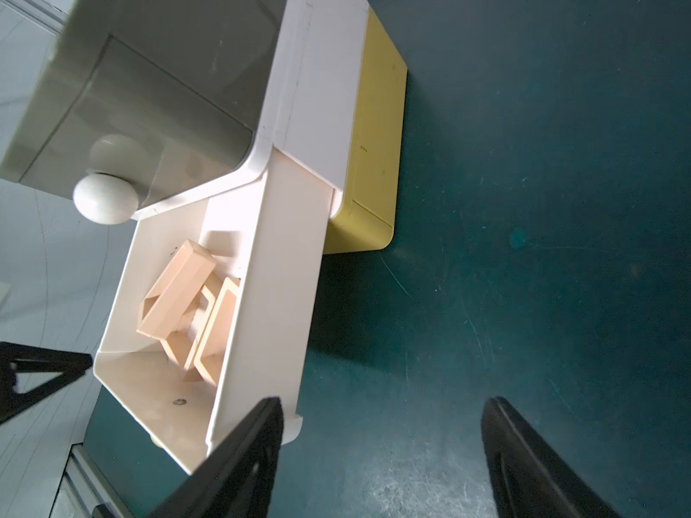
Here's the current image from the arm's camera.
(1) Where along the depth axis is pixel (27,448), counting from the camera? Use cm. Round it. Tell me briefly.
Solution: Looks like 58 centimetres.
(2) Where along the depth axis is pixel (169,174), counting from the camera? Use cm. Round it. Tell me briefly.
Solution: Looks like 18 centimetres.
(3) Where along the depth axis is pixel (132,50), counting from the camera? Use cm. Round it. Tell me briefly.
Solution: Looks like 12 centimetres.
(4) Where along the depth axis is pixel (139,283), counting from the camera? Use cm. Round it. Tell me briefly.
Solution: Looks like 29 centimetres.
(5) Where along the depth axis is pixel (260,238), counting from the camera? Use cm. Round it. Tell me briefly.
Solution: Looks like 17 centimetres.
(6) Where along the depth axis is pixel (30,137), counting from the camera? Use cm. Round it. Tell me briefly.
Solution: Looks like 16 centimetres.
